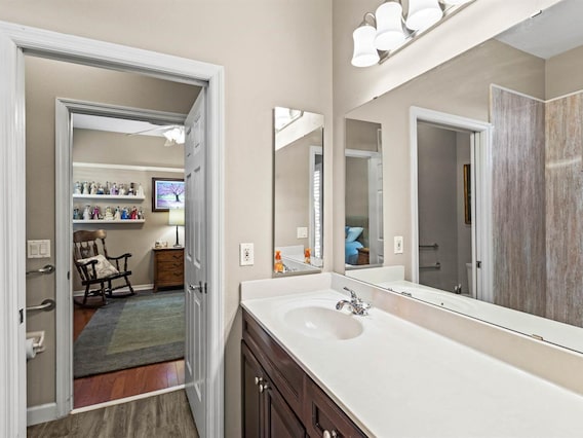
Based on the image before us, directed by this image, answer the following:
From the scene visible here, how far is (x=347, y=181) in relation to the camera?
1.79 m

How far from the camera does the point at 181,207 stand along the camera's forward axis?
18.0 feet

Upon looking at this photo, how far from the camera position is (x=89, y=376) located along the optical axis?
2.65 meters

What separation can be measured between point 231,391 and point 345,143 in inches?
58.7

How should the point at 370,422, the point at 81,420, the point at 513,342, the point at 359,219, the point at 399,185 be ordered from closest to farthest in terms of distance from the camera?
the point at 370,422 < the point at 513,342 < the point at 399,185 < the point at 359,219 < the point at 81,420

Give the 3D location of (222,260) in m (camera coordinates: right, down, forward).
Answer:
(-0.35, 0.21, 1.62)

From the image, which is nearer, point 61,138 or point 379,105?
point 379,105

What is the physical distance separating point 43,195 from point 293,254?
5.52 feet

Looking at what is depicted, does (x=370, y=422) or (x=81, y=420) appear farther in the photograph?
(x=81, y=420)

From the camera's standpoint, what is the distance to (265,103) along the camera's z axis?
173cm

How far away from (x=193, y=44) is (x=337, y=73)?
0.81 meters

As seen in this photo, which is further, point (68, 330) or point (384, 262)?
point (68, 330)

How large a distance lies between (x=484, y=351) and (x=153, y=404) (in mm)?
2239

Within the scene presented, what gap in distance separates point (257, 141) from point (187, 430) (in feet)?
5.99

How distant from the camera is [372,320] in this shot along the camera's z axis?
51.7 inches

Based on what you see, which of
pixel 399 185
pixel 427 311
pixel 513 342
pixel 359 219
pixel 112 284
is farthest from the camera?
pixel 112 284

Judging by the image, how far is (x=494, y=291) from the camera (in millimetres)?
1015

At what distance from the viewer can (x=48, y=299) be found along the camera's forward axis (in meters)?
2.11

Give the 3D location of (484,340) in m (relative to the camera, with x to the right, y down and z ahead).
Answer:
(0.62, 0.39, 0.98)

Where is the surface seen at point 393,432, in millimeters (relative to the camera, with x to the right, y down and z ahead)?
(206, 428, 624)

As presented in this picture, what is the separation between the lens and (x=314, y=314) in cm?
156

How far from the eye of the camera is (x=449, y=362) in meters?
0.93

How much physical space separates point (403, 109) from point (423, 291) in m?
0.81
